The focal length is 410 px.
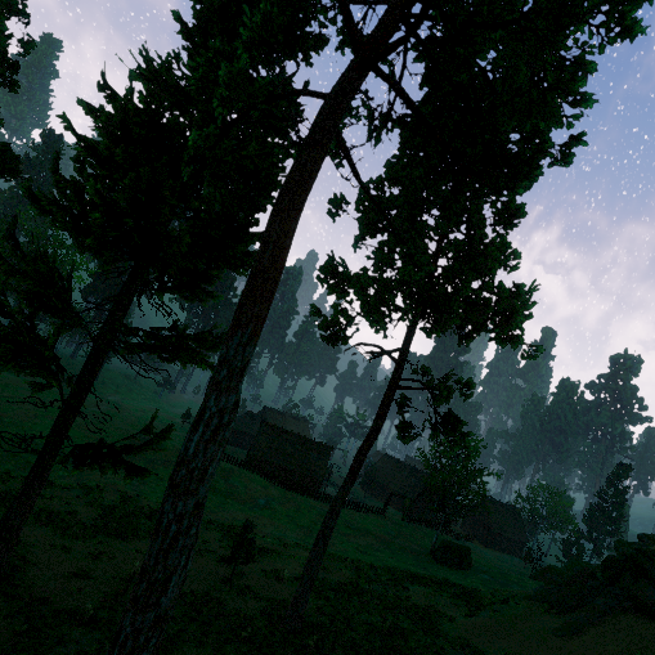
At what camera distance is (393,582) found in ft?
97.0

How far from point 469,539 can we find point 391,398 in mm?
60757

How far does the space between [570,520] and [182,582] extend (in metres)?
80.3

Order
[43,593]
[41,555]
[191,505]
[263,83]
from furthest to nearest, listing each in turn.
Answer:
[41,555] → [43,593] → [263,83] → [191,505]

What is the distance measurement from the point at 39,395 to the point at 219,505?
107ft

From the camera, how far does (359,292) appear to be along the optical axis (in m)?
16.3

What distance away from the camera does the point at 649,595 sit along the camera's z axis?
1908cm

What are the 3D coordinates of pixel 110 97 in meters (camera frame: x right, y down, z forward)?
(-8.92, -9.41, 18.63)

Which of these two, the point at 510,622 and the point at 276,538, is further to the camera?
the point at 276,538

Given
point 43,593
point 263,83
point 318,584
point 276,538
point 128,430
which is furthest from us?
point 128,430

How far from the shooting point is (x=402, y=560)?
3780 cm

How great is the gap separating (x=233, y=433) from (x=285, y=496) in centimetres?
2714

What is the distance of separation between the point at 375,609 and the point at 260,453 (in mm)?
42221

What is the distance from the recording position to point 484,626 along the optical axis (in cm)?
2231

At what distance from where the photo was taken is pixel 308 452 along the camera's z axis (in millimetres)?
65680

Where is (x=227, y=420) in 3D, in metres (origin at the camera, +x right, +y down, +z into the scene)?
(-2.39, 2.28, 9.96)

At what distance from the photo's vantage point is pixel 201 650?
15.3 m

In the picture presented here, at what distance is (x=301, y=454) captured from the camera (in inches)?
2561

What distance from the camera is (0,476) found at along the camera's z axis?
29.8 metres

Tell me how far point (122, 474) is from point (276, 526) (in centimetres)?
1493

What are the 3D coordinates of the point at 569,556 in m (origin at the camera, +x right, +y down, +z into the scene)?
(40.14, 38.11, 62.66)

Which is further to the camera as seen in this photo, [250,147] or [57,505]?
[57,505]

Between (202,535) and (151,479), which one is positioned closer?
(202,535)
